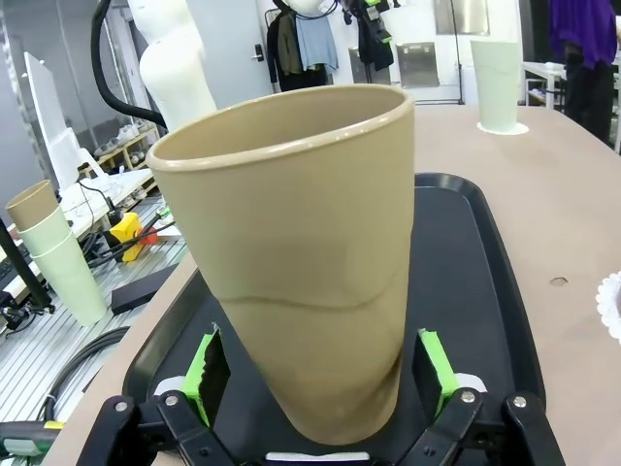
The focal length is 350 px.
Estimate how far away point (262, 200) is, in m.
0.079
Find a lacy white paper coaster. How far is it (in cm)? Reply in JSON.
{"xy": [608, 290], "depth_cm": 20.5}
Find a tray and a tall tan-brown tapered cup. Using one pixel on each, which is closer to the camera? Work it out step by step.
Tray: pixel (464, 296), depth: about 23.7 cm
Tall tan-brown tapered cup: pixel (287, 188), depth: about 7.7 cm
Comparison: 7.7 < 23.7
Closer to the camera: tall tan-brown tapered cup
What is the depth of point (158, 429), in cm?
8.5
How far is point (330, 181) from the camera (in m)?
0.078
